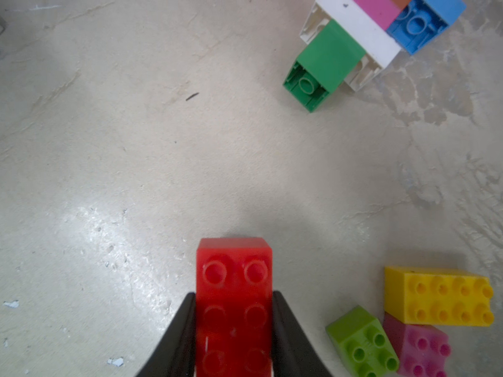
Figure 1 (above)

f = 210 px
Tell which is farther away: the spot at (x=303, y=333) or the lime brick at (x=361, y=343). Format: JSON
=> {"value": "lime brick at (x=361, y=343)"}
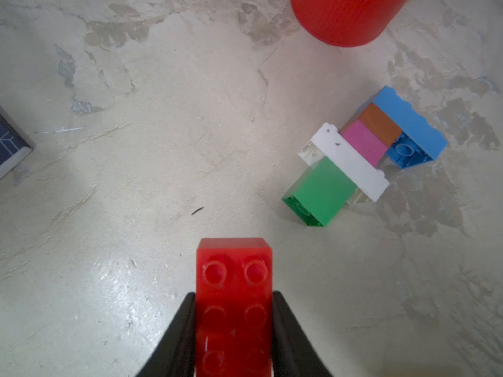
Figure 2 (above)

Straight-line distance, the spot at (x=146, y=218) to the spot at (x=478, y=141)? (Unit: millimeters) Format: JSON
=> {"value_mm": 318}
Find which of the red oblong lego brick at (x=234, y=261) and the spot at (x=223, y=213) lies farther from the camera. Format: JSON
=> {"value": "spot at (x=223, y=213)"}
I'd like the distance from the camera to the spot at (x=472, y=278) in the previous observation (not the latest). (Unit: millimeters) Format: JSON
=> {"value_mm": 164}
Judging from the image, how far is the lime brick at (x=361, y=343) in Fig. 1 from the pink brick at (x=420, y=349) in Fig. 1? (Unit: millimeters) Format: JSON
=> {"value_mm": 38}
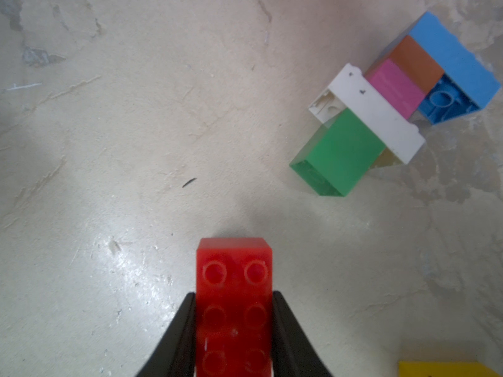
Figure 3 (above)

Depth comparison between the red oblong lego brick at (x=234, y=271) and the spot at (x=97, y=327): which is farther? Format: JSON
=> {"value": "spot at (x=97, y=327)"}
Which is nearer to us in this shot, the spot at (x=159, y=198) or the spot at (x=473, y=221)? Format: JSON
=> {"value": "spot at (x=159, y=198)"}
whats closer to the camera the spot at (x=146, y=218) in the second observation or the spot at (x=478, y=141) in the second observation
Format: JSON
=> {"value": "spot at (x=146, y=218) in the second observation"}
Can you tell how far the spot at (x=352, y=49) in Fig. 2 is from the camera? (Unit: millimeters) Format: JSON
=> {"value_mm": 220}
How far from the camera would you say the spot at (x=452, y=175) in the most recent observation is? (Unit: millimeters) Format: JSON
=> {"value_mm": 174}
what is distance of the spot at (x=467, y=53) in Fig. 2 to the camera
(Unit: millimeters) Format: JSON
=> {"value_mm": 239}
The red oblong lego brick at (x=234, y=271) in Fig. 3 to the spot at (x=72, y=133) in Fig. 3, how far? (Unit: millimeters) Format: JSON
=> {"value_mm": 142}
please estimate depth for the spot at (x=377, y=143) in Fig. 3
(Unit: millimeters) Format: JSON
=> {"value_mm": 131}
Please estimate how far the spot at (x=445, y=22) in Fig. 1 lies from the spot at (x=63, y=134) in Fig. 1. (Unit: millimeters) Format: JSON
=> {"value_mm": 290}
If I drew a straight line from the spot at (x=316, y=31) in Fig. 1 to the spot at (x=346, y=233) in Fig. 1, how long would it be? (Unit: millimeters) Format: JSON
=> {"value_mm": 148}
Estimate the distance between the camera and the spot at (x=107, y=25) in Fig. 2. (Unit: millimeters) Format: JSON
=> {"value_mm": 187}
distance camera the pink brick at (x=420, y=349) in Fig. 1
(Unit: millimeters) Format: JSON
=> {"value_mm": 152}
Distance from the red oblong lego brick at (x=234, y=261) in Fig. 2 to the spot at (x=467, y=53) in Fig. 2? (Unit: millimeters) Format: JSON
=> {"value_mm": 318}
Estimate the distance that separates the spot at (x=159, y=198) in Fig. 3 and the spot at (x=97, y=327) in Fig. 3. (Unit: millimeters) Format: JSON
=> {"value_mm": 91}
